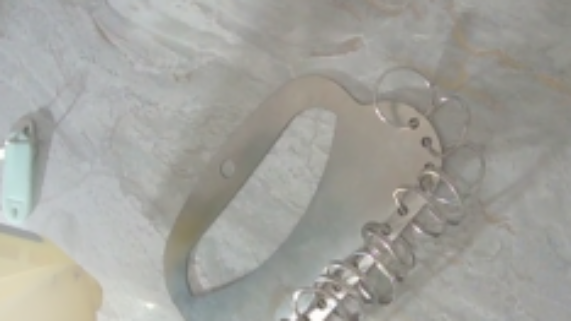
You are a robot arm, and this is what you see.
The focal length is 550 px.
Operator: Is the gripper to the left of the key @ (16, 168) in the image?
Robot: No
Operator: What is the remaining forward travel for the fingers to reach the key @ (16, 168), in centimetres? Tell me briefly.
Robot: The along-axis distance from the fingertips to the key @ (16, 168) works out to 18 cm.
